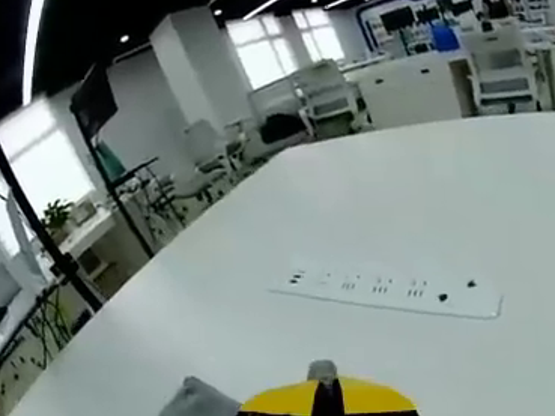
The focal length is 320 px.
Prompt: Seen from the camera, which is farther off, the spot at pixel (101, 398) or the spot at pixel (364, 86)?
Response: spot at pixel (364, 86)

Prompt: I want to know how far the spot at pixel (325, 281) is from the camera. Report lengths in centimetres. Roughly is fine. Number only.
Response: 39

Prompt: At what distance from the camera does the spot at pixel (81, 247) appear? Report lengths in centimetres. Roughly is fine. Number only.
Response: 184

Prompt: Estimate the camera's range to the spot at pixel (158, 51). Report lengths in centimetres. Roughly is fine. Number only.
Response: 421

